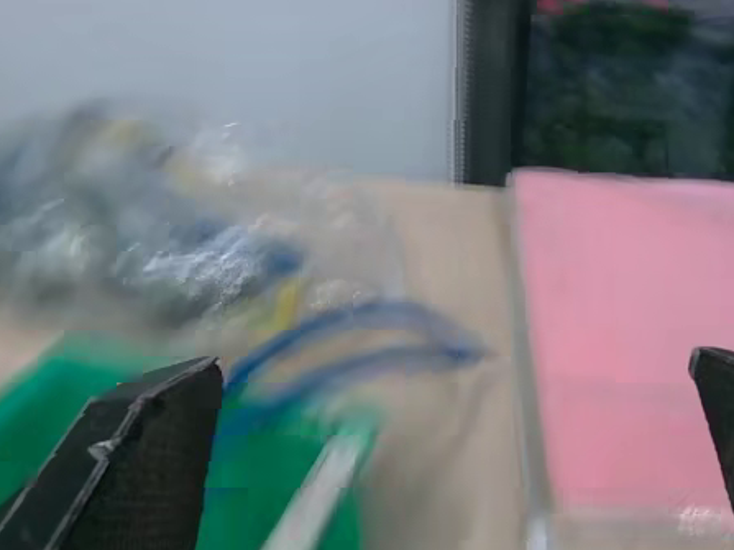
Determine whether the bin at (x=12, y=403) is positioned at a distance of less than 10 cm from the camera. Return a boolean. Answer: False
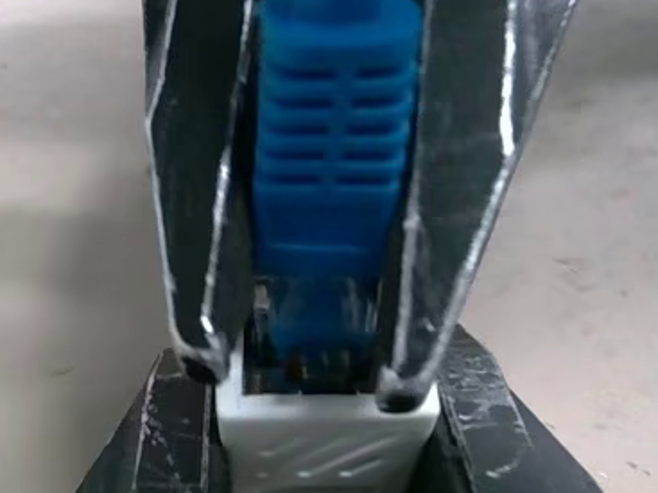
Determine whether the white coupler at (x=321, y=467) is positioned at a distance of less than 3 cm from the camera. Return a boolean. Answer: False
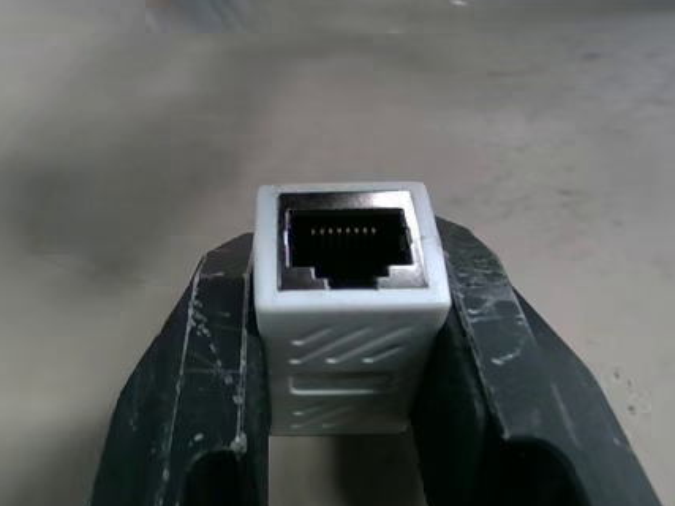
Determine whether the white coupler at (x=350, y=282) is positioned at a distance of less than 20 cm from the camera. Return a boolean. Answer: True
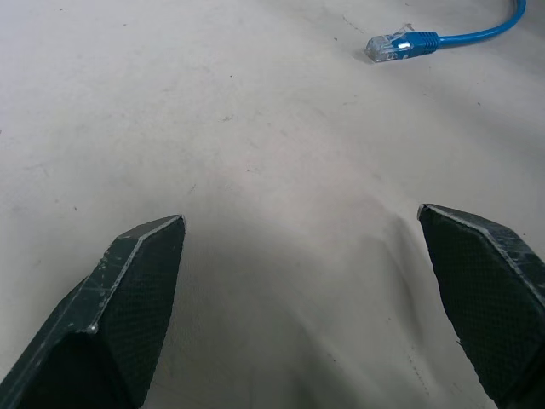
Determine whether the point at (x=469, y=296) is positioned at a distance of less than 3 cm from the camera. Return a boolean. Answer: False
